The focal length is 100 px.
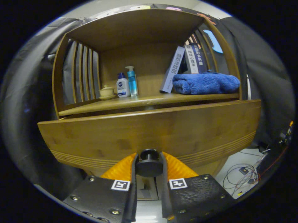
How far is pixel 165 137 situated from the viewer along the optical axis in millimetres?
145

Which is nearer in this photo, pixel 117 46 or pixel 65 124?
pixel 65 124

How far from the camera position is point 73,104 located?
0.299m

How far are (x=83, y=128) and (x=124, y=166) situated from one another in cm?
9.8

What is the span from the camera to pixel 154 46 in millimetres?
498

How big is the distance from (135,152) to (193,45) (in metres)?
0.521

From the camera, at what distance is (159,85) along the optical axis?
1.842ft

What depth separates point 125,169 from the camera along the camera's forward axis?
0.307 feet

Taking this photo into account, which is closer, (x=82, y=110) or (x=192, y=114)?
(x=192, y=114)

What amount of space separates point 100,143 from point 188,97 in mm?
202

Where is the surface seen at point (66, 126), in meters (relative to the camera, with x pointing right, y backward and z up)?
(-0.151, -0.140, -0.028)

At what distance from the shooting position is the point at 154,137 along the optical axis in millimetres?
144

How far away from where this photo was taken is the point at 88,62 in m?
0.410

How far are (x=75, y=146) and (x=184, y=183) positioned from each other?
191mm

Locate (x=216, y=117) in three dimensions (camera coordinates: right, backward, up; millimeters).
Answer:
(113, -142, -10)

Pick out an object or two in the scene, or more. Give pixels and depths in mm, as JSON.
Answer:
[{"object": "knob", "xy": [149, 164], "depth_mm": 109}, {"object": "wooden drawer", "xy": [147, 133], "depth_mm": 143}, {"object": "countertop", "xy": [147, 101], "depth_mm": 212}]

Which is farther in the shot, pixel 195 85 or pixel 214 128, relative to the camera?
pixel 195 85

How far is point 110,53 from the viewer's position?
1.625 feet
